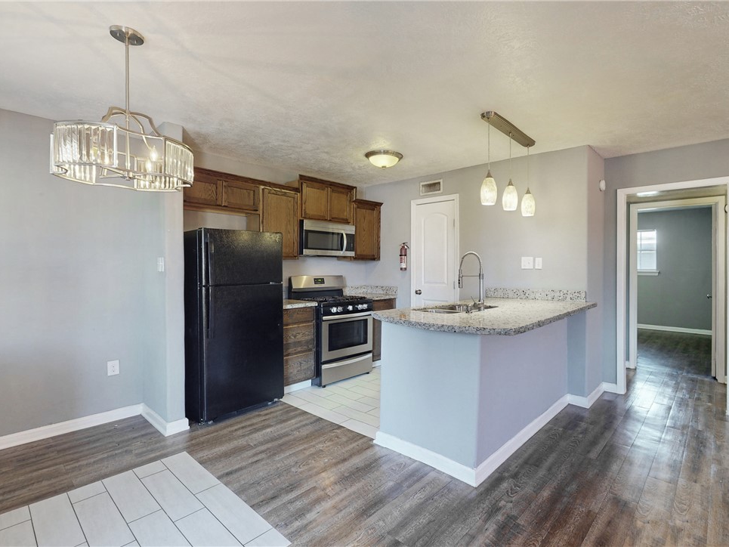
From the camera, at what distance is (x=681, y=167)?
132 inches

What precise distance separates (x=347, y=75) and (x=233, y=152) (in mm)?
1967

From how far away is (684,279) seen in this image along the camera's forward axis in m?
7.01

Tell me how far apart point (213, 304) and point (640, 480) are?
10.4ft

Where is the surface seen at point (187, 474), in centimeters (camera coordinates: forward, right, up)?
(229, -109, -124)

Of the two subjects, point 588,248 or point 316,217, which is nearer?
point 588,248

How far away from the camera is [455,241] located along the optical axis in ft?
14.3

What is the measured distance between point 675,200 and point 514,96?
3443 mm

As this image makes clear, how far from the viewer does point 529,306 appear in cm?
310

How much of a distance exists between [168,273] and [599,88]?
10.6ft

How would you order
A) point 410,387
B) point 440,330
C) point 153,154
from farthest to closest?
point 410,387 → point 440,330 → point 153,154

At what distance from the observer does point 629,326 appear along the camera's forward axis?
4546 millimetres

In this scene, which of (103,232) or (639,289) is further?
(639,289)

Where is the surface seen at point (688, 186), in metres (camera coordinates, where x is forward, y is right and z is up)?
(3.34, 2.95, 0.79)

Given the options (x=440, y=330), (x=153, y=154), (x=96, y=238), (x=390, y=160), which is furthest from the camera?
(x=390, y=160)

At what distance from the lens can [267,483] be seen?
220 cm

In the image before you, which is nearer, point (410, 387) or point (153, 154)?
point (153, 154)

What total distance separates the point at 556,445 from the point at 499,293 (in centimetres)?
163

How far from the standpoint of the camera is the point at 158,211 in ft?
9.54

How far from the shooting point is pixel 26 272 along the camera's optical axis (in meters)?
2.69

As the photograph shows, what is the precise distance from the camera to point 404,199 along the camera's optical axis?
489 centimetres

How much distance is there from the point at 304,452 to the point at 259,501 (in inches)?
21.8

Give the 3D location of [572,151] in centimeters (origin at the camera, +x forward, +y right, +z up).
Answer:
(342, 193, 113)
